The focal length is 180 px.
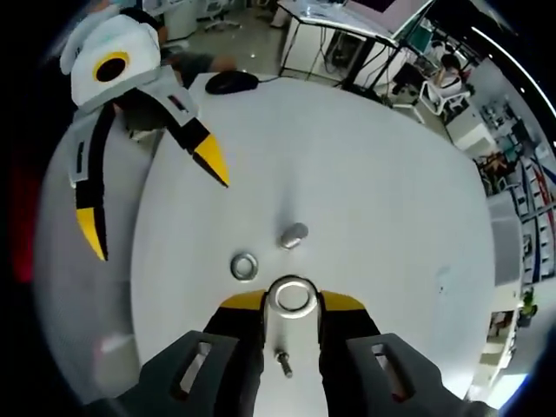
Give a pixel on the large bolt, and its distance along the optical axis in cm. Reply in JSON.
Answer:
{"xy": [294, 235], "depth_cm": 18.1}

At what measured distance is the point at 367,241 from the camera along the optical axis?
0.266m

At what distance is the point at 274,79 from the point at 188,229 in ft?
1.183

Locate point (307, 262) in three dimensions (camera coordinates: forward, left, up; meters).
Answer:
(0.239, -0.029, -0.068)

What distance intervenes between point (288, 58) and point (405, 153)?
169.4 centimetres

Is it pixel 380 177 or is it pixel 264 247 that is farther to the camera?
pixel 380 177

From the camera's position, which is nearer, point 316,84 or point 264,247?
point 264,247

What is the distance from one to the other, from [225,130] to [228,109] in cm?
5.4

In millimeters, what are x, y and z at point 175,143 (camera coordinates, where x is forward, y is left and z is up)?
(253, 184, 114)

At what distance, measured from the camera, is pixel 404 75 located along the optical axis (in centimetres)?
123.5

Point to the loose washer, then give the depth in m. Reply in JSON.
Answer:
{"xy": [244, 265], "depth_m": 0.223}

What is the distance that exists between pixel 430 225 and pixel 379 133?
233 millimetres

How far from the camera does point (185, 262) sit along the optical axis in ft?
0.685

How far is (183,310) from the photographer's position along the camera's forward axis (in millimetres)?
189

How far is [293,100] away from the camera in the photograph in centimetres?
32.6

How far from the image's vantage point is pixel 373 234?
0.271 m

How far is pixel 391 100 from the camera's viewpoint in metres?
1.573

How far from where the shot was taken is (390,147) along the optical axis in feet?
1.123

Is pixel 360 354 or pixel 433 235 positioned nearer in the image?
pixel 360 354
